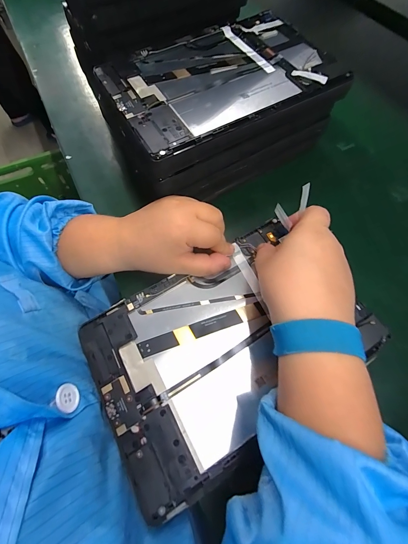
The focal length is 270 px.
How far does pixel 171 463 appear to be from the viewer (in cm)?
21.8

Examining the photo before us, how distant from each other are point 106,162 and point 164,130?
158 millimetres

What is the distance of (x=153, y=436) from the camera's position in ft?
0.731

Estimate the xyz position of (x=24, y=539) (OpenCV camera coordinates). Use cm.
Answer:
(-8.5, 12.1, 13.9)

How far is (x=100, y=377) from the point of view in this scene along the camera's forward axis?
233mm

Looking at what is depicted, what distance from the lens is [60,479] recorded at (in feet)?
0.544

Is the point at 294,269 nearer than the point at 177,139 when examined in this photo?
Yes

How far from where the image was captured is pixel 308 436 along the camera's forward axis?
0.545 feet

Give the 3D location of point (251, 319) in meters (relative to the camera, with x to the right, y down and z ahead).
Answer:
(0.041, 0.039, 0.260)

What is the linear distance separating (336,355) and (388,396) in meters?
0.128

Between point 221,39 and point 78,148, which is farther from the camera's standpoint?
point 78,148

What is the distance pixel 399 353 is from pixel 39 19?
2.797ft

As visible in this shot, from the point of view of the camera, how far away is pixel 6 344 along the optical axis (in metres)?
0.184

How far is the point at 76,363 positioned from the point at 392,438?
238mm

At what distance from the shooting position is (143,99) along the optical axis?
23.4 centimetres

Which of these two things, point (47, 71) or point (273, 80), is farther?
point (47, 71)

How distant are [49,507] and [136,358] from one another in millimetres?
101

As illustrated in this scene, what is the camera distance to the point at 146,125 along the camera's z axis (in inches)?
8.77

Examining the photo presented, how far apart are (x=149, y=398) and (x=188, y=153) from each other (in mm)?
210

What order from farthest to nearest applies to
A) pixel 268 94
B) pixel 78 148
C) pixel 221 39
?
pixel 78 148 > pixel 221 39 > pixel 268 94

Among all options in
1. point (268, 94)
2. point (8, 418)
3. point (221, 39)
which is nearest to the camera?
point (8, 418)

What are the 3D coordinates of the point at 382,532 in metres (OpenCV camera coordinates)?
(0.076, 0.109, 0.143)

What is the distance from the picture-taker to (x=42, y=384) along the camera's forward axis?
0.626 feet
